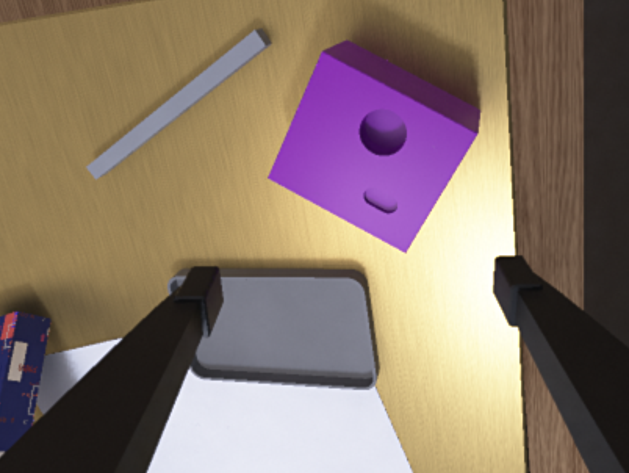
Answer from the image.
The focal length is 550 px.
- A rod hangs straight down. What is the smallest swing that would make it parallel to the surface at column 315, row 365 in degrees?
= 90
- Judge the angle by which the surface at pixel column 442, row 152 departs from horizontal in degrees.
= 0
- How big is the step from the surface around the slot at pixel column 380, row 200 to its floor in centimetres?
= 0.4
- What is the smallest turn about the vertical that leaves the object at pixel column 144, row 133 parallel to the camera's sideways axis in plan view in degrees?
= 37
